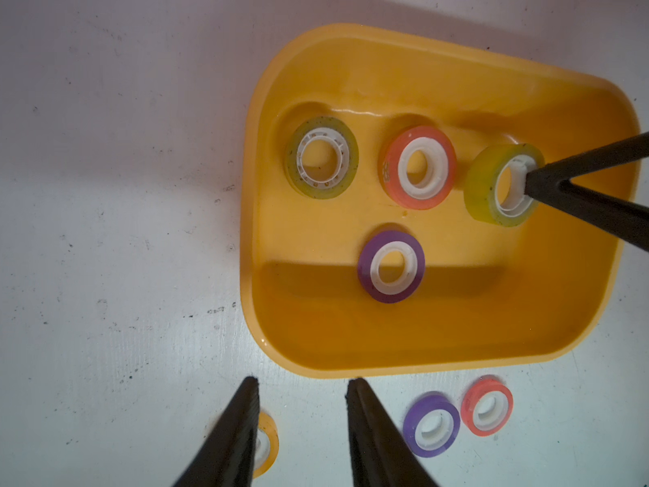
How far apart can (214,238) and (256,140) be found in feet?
0.287

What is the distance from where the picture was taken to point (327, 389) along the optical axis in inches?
8.98

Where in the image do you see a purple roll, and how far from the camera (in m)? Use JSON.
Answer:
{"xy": [364, 266], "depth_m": 0.212}

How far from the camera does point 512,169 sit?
20.7 cm

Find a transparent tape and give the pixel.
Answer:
(484, 190)

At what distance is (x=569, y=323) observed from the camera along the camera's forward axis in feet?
0.689

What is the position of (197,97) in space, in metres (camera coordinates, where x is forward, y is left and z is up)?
(0.164, 0.081, 0.086)

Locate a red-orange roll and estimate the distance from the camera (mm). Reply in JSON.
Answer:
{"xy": [389, 168], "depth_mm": 197}

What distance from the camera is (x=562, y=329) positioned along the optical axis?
0.682ft

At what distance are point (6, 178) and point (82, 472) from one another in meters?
0.195

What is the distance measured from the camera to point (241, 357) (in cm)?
20.2

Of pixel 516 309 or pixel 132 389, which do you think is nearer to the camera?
pixel 132 389

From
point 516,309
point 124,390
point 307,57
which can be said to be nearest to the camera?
point 307,57

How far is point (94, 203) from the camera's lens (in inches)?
6.19

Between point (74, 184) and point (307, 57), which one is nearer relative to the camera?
point (307, 57)

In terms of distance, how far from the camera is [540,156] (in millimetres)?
198

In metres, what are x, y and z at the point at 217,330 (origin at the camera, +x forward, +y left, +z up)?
(0.193, 0.079, -0.059)

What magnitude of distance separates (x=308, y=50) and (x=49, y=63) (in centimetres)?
15.1

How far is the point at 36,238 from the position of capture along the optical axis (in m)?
0.151

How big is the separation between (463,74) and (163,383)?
27.0cm
